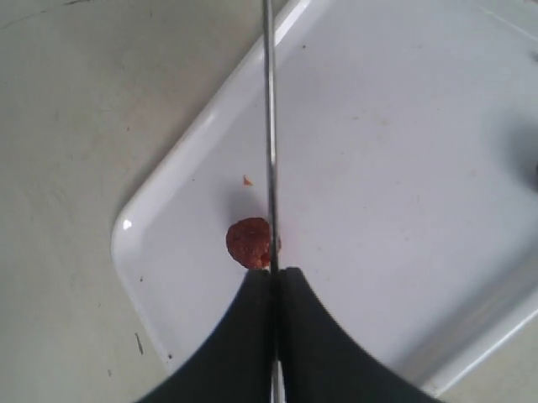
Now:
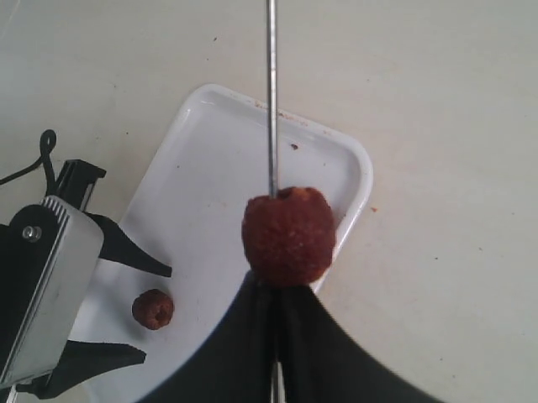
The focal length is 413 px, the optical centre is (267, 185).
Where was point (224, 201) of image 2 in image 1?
[383, 118]
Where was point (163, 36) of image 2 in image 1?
out of view
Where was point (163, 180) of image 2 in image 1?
[276, 63]
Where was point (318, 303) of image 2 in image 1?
on the gripper
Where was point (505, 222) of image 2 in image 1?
out of view
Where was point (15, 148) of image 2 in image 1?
out of view
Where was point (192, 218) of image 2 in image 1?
[322, 130]
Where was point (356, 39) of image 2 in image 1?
out of view
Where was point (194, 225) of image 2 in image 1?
[324, 141]
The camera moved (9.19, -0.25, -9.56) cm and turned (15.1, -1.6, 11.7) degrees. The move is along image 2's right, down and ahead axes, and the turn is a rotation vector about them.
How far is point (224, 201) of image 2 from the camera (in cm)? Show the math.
Same point in image 1: (383, 118)
Lens distortion: small
Without the rotation = (383, 118) rotated by (-15.1, 1.6, -11.7) degrees = (389, 204)
Parallax in x = 389 − 224 = 165 px
Pixels from centre = 389 − 267 = 122 px
Depth = (focal length × move right − pixels from centre × move ahead) / parallax = (413 × 9.19 − 122 × (-9.56)) / 165 = (3795.47 − (-1166.32)) / 165 = 4961.79 / 165 = 30.1 cm
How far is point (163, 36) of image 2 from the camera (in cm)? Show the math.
Same point in image 1: out of view, so can't triangulate
Depth ≈ 41.4 cm
